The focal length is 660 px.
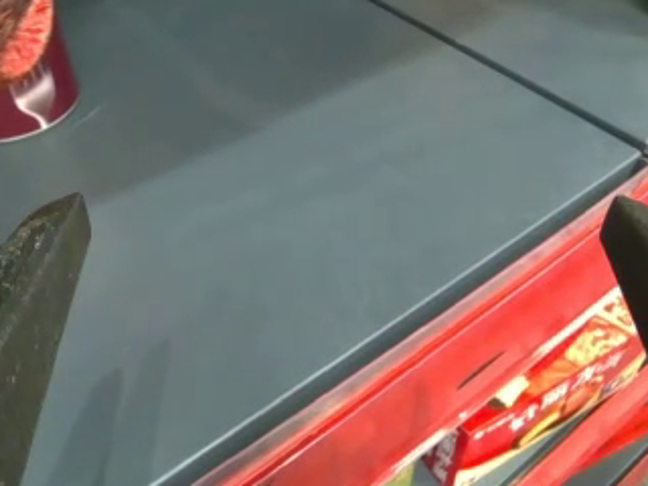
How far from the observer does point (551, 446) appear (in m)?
0.655

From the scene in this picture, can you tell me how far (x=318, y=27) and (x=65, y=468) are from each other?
0.242 meters

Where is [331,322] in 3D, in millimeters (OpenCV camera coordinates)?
(2, 28, 226)

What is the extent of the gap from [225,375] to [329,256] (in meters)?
0.060

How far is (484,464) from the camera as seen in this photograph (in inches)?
23.13

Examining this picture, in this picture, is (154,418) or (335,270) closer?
(154,418)

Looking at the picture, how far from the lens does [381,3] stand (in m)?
0.361

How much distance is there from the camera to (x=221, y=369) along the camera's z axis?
0.213 meters

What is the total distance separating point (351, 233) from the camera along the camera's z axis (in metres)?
0.252

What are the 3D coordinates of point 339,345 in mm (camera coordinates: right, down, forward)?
(5, 34, 221)

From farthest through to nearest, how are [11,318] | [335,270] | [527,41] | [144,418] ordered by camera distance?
[527,41]
[335,270]
[144,418]
[11,318]

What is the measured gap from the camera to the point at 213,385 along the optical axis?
0.687ft

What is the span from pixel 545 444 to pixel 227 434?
53.7 centimetres

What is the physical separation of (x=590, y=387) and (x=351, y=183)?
43.9cm

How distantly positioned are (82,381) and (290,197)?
0.105 m

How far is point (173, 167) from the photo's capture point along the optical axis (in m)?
0.273

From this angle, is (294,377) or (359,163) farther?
(359,163)

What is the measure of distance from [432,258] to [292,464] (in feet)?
0.297

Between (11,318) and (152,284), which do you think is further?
(152,284)

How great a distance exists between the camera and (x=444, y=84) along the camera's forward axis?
31.5 cm

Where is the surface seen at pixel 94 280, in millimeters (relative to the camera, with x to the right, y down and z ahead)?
(-83, 14, 235)

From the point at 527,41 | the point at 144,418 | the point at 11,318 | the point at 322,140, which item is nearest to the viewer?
the point at 11,318

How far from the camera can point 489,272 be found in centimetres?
24.6
